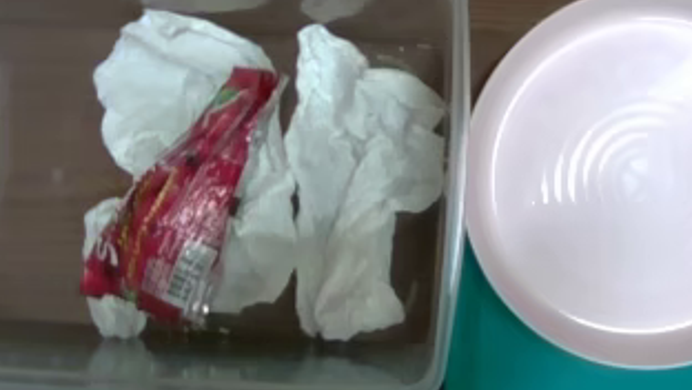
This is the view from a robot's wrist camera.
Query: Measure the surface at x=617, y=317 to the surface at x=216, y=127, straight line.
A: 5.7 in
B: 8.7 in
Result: B
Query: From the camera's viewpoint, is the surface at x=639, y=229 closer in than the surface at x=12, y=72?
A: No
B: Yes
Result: B
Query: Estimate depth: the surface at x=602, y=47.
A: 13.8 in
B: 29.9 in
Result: A
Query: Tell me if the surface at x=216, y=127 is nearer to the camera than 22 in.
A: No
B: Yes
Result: B
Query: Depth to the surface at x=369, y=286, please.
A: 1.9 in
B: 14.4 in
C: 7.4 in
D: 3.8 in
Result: B
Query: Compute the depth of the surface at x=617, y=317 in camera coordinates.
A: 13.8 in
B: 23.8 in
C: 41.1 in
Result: A
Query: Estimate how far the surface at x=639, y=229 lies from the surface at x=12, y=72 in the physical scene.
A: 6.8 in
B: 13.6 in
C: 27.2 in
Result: B
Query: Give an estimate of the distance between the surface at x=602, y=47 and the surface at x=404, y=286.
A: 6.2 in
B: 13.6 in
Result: A
